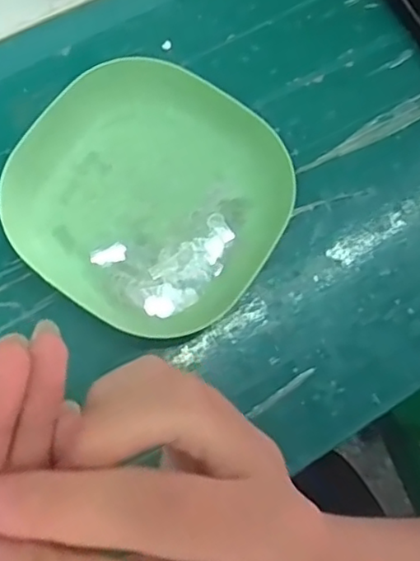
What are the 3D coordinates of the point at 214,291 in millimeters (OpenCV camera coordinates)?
(2, 5, 343)

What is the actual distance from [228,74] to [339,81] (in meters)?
0.072

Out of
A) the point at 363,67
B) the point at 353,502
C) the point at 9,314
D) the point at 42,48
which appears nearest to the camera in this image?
the point at 9,314

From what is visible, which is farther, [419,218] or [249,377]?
[419,218]

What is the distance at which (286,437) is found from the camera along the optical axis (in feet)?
1.121

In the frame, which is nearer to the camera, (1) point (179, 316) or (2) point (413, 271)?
(1) point (179, 316)

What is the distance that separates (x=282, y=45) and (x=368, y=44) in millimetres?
60

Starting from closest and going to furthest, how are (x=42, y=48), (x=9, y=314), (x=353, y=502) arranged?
(x=9, y=314)
(x=42, y=48)
(x=353, y=502)

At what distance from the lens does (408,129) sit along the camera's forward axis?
39.4 centimetres

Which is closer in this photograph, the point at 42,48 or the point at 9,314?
the point at 9,314

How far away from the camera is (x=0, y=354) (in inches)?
6.61

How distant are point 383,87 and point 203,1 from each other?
131 millimetres

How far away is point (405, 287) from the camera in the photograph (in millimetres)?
370

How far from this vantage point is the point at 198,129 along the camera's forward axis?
356 millimetres

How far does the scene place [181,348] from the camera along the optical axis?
1.111 feet

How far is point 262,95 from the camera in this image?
1.256 feet

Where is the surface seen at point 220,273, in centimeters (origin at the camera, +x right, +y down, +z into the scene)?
(0.5, -0.4, 34.6)

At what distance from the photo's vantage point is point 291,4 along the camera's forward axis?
0.399 meters

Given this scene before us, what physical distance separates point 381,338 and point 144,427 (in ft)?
0.725

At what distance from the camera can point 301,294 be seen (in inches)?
14.12

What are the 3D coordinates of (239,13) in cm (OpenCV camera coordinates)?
(2.0, -17.6, 39.3)

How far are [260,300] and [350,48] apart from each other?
0.596 ft
